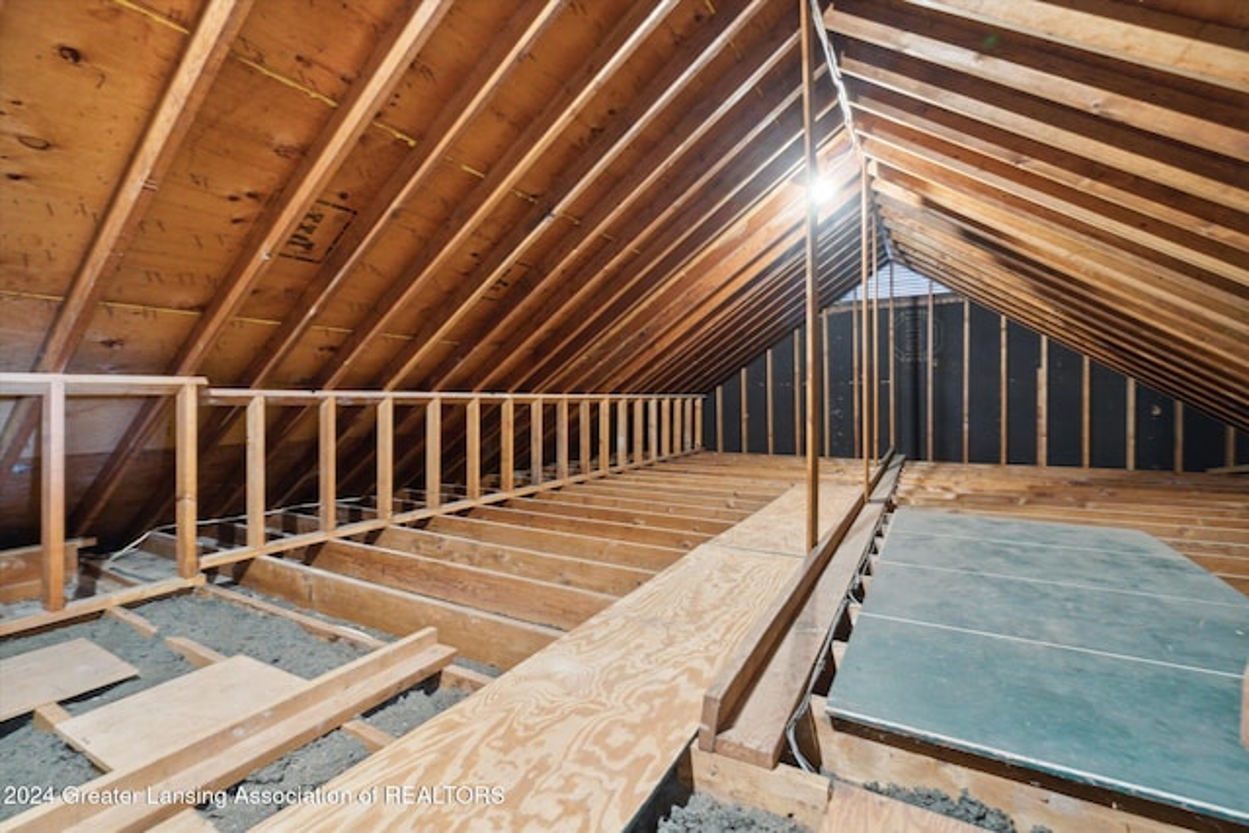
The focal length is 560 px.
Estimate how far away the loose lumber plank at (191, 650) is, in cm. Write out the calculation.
Opposite edges: (165, 637), (218, 663)
Real span ≈ 21.4 cm
Apparent span = √((218 − 165)² + (663 − 637)²) = 59 px
Depth = focal length × real span ÷ apparent span = 560 × 21.4 ÷ 59 = 203.1 cm
